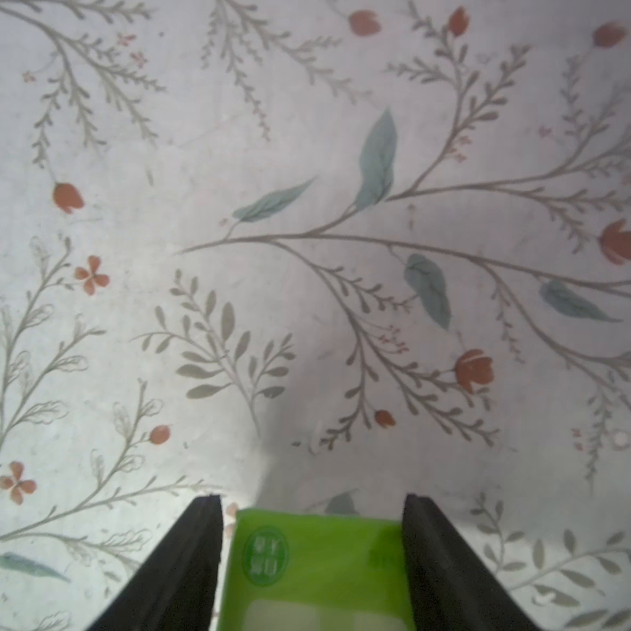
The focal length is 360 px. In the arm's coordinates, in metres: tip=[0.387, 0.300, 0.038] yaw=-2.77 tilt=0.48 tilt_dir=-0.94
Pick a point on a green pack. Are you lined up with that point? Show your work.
Green pack: pixel (317, 581)
Where the gripper would land: (313, 520)
Gap right in the picture: about 0.002 m
Gap up in the picture: about -0.008 m
Picture right, in the arm's axes = (cos(yaw), sin(yaw)) = (cos(-2.77), sin(-2.77)) = (-0.932, -0.363)
Picture up, in the arm's axes = (-sin(yaw), cos(yaw)) = (0.363, -0.932)
Move = gap right * picture right + gap up * picture up = 0.002 * (-0.932, -0.363) + (-0.008) * (0.363, -0.932) = (-0.005, 0.007) m
New position = tip + move = (0.387, 0.300) + (-0.005, 0.007) = (0.382, 0.307) m
Length of the move = sqrt((-0.005)^2 + 0.007^2) = 0.009 m
Lined up (within 0.02 m)? 0.009 < 0.02, so yes
